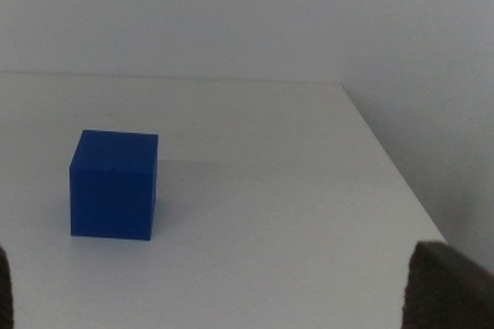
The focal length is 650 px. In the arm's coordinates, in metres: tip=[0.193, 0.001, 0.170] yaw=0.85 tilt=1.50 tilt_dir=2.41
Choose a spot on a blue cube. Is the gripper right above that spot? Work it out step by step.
Blue cube: pixel (111, 169)
Spot straight below the gripper: below the picture
Error right in the picture ≈ -0.036 m
Error up in the picture ≈ 0.247 m
Picture right, in the arm's axes = (cos(yaw), sin(yaw)) = (cos(0.85), sin(0.85)) = (0.660, 0.751)
Picture up, in the arm's axes = (-sin(yaw), cos(yaw)) = (-0.751, 0.660)
Move = error right × picture right + error up × picture up = -0.036 × (0.660, 0.751) + 0.247 × (-0.751, 0.660) = (-0.209, 0.136) m
Target = tip + move = (0.193, 0.001) + (-0.209, 0.136) = (-0.016, 0.137) m
Length of the move = √((-0.209)² + 0.136²) = 0.249 m
Lined up (within 0.02 m)? 0.249 ≥ 0.02, so no
